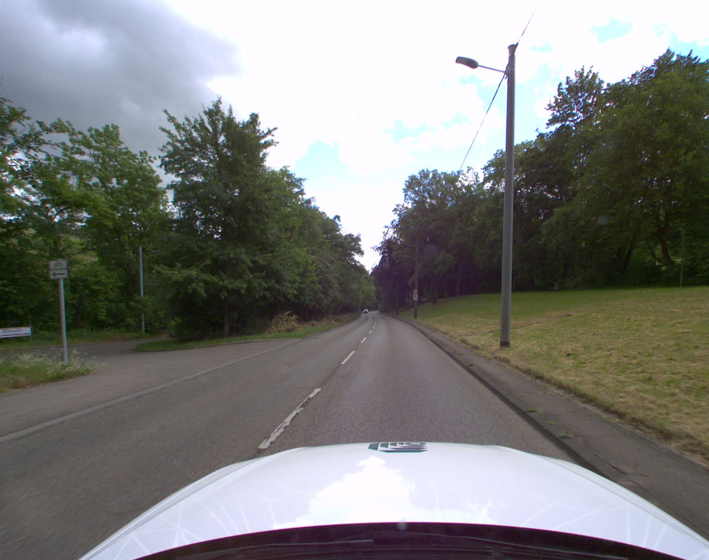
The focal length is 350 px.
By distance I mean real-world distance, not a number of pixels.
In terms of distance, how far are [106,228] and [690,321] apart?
44.8m

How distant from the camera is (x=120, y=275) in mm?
36559

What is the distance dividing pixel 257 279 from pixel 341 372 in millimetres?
11723

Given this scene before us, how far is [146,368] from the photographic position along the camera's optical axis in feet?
33.8

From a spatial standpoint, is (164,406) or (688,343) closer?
(164,406)

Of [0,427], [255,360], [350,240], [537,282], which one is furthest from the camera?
[350,240]

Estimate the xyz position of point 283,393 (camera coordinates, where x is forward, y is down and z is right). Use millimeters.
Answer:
(6608, 2091, -1287)

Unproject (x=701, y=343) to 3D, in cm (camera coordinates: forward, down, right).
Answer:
(635, 125, 706)

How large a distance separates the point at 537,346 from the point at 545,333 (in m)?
2.32

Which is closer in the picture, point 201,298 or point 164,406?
point 164,406

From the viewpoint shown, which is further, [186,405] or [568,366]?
[568,366]

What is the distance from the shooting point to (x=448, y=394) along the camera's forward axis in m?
6.08

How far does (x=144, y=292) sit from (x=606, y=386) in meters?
40.5

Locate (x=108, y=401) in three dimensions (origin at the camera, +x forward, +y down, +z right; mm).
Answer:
(6453, 2098, -4194)

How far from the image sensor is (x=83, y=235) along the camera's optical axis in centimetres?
3560

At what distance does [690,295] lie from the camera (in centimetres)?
1283

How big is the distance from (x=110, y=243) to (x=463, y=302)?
37.1 m

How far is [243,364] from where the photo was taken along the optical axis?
34.4 feet

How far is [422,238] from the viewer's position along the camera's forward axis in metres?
56.0

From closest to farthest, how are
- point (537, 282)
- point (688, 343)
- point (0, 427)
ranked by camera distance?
point (0, 427) → point (688, 343) → point (537, 282)

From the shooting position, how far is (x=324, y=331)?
2507 centimetres

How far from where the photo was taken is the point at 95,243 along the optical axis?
119 feet

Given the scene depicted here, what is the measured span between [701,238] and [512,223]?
65.0ft
